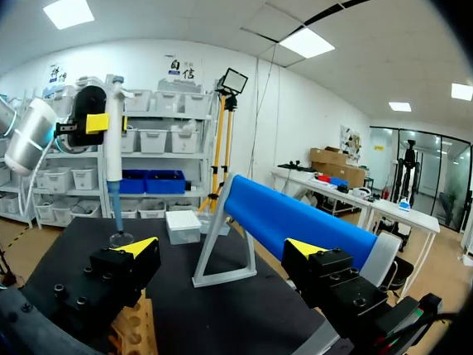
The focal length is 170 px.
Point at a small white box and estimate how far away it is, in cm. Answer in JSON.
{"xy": [183, 226], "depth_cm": 52.6}
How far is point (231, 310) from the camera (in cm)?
28.8
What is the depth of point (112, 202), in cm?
169.1
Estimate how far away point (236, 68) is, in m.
2.274
